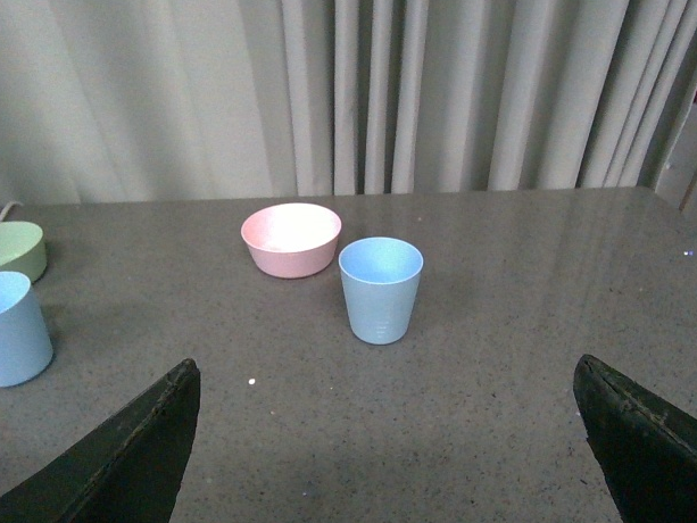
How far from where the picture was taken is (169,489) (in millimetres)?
84

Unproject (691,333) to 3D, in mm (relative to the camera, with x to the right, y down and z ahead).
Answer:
(341, 72, 444)

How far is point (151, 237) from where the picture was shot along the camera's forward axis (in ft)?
2.041

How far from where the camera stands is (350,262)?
1.418 feet

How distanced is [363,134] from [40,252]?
459 mm

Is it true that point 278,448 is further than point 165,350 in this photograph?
No

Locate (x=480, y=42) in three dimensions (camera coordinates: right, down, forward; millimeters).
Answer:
(179, -297, 615)

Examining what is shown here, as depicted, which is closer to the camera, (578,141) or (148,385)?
(148,385)

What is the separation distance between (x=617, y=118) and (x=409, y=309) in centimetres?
48.0

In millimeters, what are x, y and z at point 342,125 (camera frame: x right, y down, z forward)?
(-8, -197, 660)

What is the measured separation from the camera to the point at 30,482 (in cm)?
6.3

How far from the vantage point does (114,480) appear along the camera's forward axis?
67 mm

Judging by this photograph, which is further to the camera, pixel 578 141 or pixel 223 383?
pixel 578 141

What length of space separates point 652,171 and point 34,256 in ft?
2.948

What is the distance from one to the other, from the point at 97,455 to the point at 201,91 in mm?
652

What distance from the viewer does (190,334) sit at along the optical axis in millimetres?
453

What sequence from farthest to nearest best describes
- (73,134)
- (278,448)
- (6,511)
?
(73,134) → (278,448) → (6,511)

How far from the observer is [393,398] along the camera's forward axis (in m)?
0.381

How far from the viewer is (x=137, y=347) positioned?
438 mm

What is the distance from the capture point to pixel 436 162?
72.8 cm

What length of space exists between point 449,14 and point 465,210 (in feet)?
0.877

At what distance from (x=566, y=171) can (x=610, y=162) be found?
6.5 centimetres

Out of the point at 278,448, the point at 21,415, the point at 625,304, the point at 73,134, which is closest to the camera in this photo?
the point at 278,448
